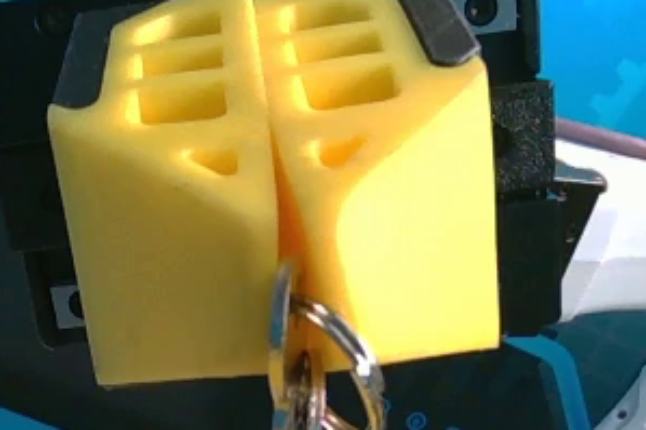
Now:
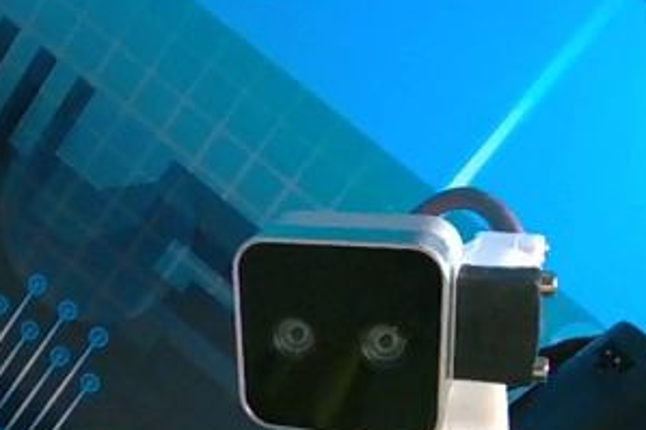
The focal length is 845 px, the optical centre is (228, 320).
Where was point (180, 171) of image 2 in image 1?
out of view
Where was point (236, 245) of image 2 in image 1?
out of view
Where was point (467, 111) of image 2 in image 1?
out of view
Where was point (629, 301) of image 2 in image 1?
out of view
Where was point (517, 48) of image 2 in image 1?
out of view
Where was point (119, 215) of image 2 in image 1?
out of view
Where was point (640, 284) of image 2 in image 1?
out of view
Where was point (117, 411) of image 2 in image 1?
out of view
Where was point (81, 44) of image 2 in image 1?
out of view
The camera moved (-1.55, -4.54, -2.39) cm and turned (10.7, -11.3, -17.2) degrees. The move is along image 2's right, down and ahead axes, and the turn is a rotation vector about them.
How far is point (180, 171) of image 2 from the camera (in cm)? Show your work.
Match in image 1: out of view, so can't triangulate
Estimated depth ≈ 70.3 cm
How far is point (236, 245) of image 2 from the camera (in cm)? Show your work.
Match in image 1: out of view, so can't triangulate
Estimated depth ≈ 70.0 cm
